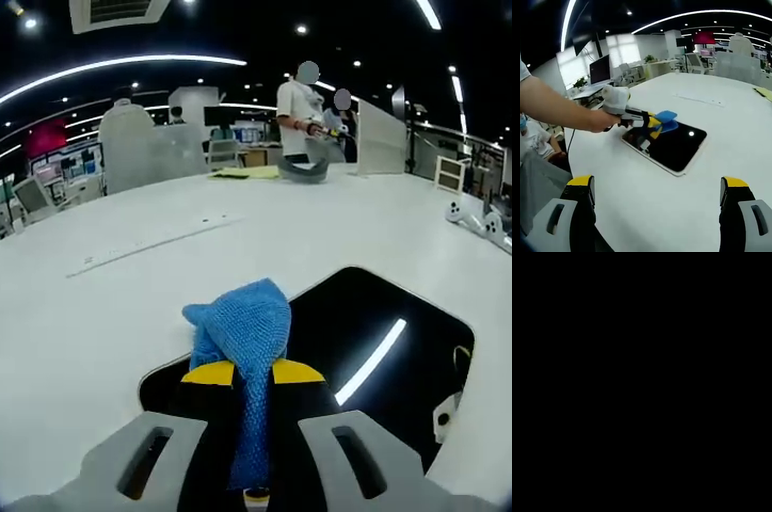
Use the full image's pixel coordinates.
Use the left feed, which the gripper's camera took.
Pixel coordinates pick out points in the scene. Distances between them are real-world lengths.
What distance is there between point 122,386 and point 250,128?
607.2 cm

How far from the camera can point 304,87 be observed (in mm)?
1225

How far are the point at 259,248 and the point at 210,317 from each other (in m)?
0.159

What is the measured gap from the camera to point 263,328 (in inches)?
4.45

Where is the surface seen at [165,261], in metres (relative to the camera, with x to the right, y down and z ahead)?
(-0.108, 0.007, 0.254)

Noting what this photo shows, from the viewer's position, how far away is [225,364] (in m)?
0.098

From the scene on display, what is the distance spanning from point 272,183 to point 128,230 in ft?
1.405

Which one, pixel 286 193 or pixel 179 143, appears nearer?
pixel 286 193

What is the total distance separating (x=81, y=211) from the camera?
537 mm

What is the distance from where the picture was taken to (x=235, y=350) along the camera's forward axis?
0.346ft

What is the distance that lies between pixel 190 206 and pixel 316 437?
46.4 cm

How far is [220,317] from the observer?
0.410 ft

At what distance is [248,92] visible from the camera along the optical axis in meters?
5.020

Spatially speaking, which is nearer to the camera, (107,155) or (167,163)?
(107,155)

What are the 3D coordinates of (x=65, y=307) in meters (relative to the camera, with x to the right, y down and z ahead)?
(-0.201, 0.054, 0.172)

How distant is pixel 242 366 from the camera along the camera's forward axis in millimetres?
96

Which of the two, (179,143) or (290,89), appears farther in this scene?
(290,89)

